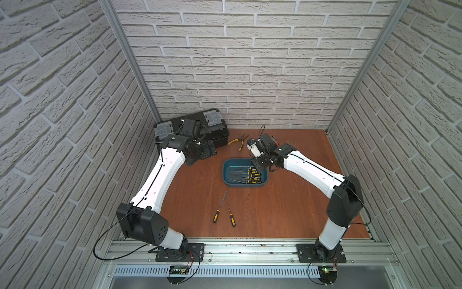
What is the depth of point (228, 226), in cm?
82.9
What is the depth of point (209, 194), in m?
0.931
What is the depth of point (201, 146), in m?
0.703
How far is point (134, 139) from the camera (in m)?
0.927
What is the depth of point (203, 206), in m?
0.890
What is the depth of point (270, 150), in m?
0.663
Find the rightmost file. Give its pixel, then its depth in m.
(251, 176), 0.981 m
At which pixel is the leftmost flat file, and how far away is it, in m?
(215, 218), 0.838 m
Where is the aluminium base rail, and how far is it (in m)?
(231, 259), 0.744 m
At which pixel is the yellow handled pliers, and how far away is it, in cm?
(242, 138), 116.9 cm
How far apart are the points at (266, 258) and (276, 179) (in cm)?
39.3
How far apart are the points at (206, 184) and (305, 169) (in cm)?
59.0
